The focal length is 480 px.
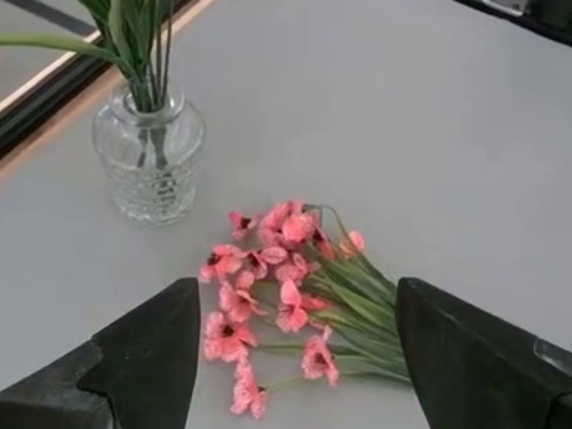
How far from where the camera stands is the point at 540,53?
557 mm

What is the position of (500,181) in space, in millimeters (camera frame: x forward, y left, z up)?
(438, -190, 29)

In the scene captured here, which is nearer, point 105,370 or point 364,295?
point 105,370

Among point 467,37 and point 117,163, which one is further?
point 467,37

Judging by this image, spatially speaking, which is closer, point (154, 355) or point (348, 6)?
point (154, 355)

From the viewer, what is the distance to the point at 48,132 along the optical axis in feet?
1.27

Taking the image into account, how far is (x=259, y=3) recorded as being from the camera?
532mm

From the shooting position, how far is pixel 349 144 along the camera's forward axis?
1.423ft

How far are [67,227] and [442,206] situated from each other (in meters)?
0.30

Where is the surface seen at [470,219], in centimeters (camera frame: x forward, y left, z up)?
(40.7, -15.2, -0.4)

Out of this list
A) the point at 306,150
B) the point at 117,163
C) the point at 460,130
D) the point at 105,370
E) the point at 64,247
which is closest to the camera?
the point at 105,370

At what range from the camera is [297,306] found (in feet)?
1.02

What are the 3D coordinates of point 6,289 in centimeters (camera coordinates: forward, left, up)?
(30.8, 18.8, -5.0)

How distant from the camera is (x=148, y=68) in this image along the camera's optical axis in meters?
0.27

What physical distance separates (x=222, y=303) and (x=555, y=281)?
0.862ft

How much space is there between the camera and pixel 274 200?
0.39 meters

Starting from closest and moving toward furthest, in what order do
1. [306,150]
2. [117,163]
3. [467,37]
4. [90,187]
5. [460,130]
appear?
1. [117,163]
2. [90,187]
3. [306,150]
4. [460,130]
5. [467,37]

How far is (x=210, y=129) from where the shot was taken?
418mm

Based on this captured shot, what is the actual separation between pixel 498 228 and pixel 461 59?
0.711 ft

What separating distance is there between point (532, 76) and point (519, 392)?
0.55 m

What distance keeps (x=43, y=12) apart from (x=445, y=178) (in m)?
1.95

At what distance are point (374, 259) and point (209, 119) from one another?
189 mm

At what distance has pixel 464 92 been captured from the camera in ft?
1.64
